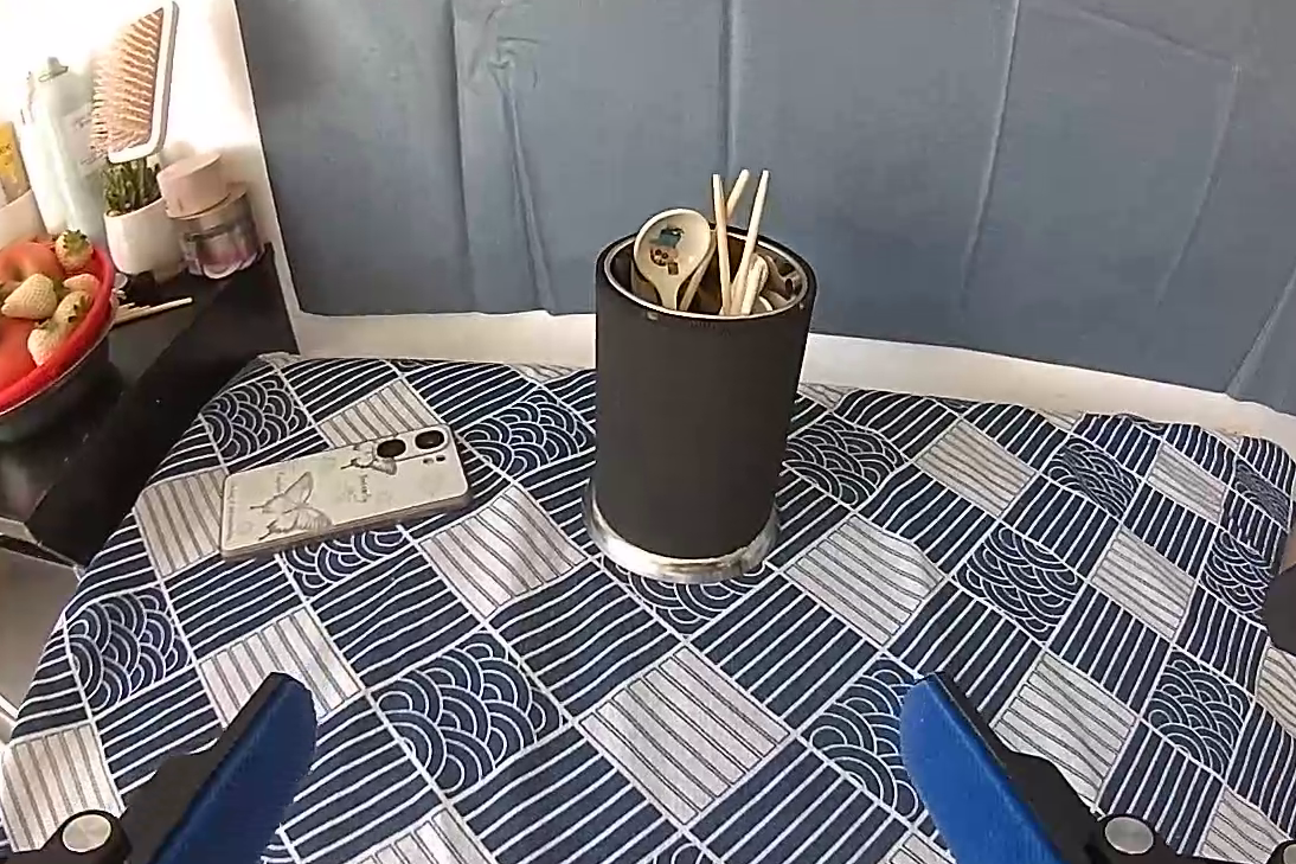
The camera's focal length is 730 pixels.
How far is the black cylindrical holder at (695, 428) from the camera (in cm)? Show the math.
Physical size ≈ 9.6 cm
Edge pixels: (597, 405), (791, 412)
Apparent size = √((791 − 597)² + (412 − 405)²) = 194 px
Distance from the camera = focal length × physical size / apparent size = 730 × 9.6 / 194 = 36.1 cm
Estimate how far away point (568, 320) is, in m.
0.594
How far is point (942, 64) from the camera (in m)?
0.406
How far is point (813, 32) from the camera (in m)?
0.410
